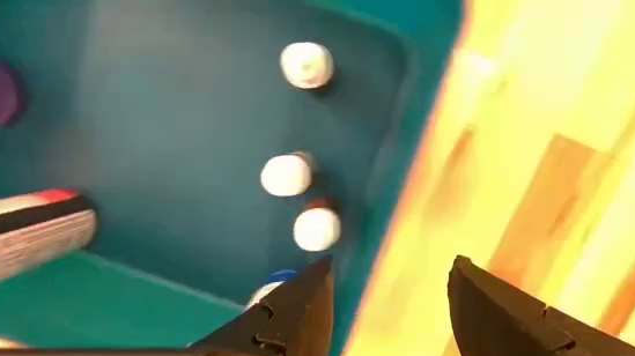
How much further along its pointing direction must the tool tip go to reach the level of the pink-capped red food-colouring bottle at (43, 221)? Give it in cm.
6

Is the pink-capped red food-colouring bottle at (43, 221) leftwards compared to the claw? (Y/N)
Y

